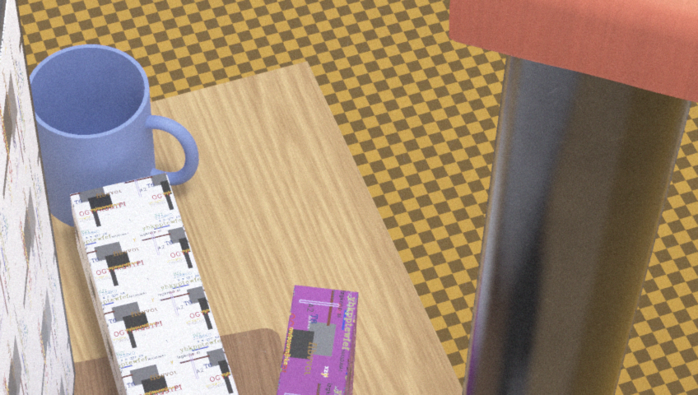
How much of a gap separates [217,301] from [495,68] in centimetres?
141.5

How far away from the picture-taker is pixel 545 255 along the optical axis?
0.80 meters

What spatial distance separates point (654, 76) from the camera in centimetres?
67.6

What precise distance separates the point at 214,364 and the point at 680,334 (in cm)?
131.4

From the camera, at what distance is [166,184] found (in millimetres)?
1367

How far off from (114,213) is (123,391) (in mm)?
132

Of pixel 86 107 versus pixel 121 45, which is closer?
pixel 86 107

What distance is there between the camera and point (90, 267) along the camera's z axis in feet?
4.34

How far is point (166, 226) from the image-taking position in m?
1.34

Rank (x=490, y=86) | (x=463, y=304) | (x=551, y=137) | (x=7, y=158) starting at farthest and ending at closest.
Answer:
(x=490, y=86) > (x=463, y=304) > (x=7, y=158) > (x=551, y=137)

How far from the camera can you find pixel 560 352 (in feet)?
2.82

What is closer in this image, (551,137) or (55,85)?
(551,137)

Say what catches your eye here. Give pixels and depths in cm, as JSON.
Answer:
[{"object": "mug", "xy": [97, 106], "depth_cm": 144.3}]

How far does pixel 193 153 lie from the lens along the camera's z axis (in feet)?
4.55

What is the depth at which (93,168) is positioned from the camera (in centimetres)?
136.8

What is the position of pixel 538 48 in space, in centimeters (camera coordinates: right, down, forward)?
(6.7, -5.2, 68.4)

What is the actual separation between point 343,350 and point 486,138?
1.53 metres

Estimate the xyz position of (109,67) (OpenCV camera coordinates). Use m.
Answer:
(-0.173, -0.094, 1.406)
